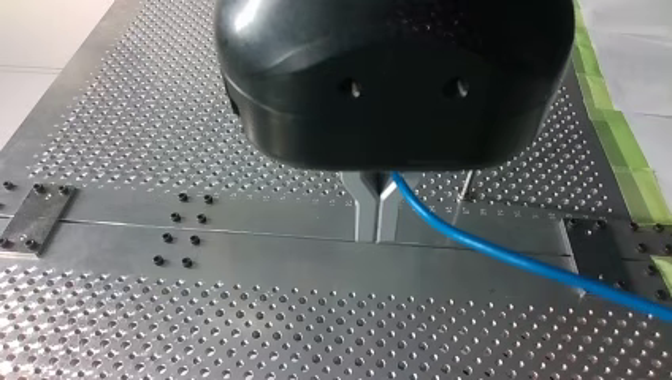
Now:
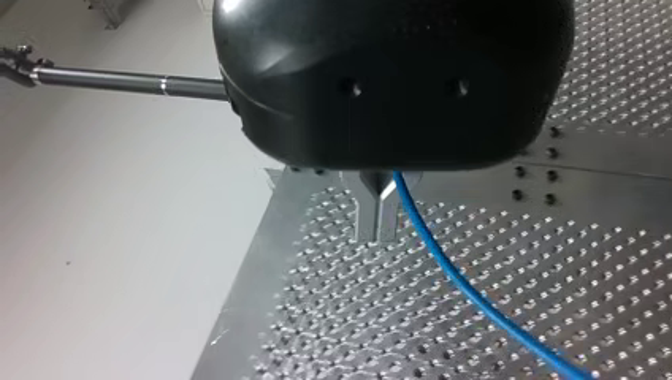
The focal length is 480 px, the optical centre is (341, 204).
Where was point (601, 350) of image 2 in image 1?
out of view
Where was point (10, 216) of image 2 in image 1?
out of view
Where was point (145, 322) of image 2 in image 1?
out of view
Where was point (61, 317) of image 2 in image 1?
out of view
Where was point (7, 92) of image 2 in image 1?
out of view
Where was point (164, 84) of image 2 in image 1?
out of view
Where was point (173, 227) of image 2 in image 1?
out of view
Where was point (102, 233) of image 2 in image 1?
out of view
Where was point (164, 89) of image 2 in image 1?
out of view
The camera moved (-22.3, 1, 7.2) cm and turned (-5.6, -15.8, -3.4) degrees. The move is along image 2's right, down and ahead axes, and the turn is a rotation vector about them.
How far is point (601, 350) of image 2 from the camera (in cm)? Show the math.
Same point in image 1: out of view, so can't triangulate
Depth by eye ≈ 38.5 cm
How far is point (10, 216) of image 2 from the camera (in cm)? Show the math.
Same point in image 1: out of view, so can't triangulate
Depth by eye ≈ 154.1 cm
